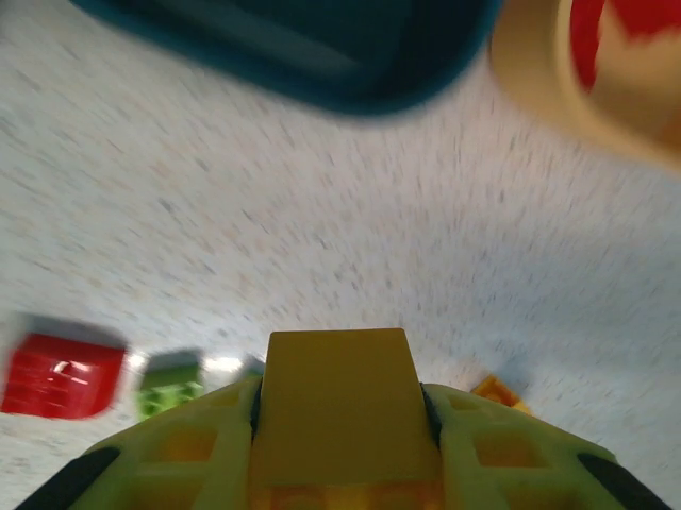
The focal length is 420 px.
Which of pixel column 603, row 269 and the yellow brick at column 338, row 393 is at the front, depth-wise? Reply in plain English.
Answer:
The yellow brick at column 338, row 393 is closest.
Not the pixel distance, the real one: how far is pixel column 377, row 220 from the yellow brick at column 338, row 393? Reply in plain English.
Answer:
About 0.159 m.
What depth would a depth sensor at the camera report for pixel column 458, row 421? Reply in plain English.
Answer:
Close to 0.071 m.
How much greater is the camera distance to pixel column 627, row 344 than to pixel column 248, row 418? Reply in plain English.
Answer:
Something like 0.245 m.
